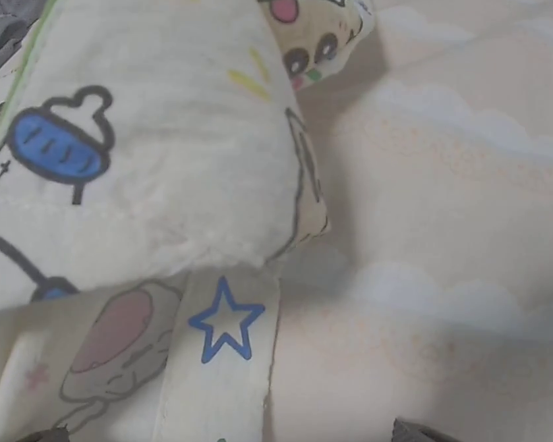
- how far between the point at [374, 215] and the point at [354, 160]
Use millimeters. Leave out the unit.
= 22
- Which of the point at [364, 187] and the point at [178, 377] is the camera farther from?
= point at [364, 187]
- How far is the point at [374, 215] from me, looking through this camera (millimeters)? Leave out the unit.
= 109
